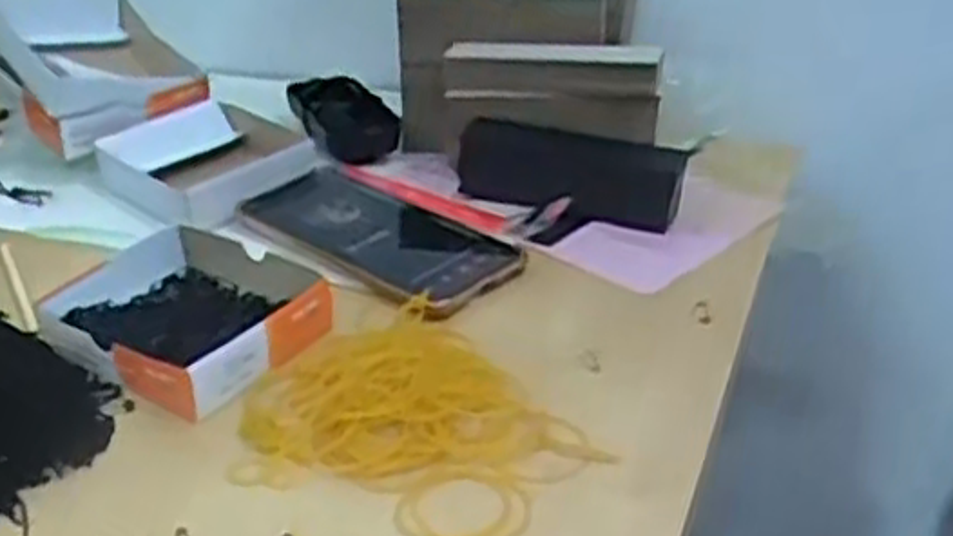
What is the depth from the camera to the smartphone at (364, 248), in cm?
62.8
